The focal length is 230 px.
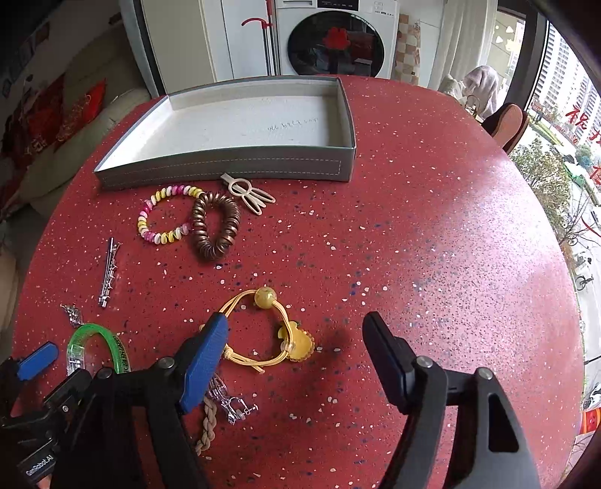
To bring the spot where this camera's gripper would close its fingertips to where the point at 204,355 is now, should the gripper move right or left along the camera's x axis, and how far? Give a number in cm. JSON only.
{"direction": "left", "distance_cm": 3.7}

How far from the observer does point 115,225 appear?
0.186m

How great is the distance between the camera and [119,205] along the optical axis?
201mm

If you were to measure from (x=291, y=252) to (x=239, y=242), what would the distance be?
4.0 centimetres

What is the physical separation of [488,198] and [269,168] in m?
0.240

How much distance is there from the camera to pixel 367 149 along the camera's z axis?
0.220m

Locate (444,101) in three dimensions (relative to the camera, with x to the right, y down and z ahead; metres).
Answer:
(0.314, -0.325, 0.322)

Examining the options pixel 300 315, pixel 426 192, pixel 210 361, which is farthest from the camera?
pixel 426 192

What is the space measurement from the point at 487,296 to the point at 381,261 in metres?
0.099

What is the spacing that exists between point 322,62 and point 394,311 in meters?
1.317

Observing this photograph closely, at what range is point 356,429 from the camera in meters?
0.103

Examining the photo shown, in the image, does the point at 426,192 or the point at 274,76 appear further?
the point at 274,76

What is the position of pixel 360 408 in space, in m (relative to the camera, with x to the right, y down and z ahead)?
(0.039, 0.087, 0.109)

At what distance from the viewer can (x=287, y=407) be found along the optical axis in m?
0.112

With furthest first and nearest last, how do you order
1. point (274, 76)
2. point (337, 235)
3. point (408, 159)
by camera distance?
point (274, 76) > point (408, 159) > point (337, 235)

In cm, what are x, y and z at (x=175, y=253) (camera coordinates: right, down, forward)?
(-9.4, -0.3, 16.5)

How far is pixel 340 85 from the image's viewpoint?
249mm

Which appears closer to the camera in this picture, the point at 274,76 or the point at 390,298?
the point at 390,298

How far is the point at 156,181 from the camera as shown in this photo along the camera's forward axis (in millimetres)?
201

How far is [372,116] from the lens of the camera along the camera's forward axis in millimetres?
261

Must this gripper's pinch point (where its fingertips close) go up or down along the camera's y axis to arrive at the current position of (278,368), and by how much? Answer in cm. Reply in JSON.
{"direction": "down", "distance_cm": 2.9}

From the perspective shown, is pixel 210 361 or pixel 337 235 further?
pixel 337 235

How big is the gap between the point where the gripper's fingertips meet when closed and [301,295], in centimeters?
2.1

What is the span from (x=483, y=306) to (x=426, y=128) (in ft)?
0.838

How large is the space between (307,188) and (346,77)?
14.15 inches

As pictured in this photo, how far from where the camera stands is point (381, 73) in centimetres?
88.7

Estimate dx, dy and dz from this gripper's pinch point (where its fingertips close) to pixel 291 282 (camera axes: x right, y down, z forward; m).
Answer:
(-0.003, -0.020, 0.021)
